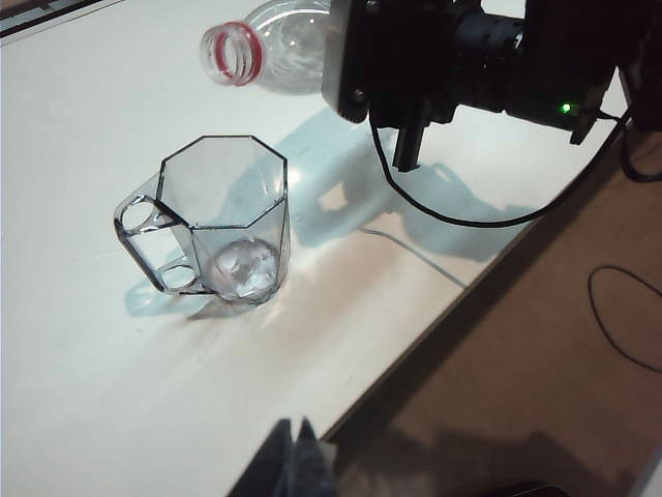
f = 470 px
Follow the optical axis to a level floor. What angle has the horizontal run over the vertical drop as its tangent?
35 deg

